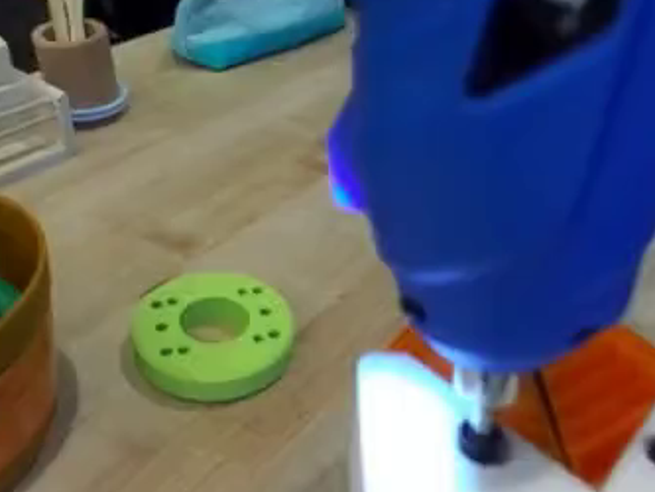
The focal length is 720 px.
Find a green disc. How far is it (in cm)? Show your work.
Position in the image: (213, 321)
Opposite edges: (132, 338), (292, 338)
Apparent size = 292 - 132 = 160 px
Physical size ≈ 8.4 cm
Distance = focal length × physical size / apparent size = 720 × 8.4 / 160 = 37.8 cm
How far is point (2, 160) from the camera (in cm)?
52.1
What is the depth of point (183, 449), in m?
0.345
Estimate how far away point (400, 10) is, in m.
0.107
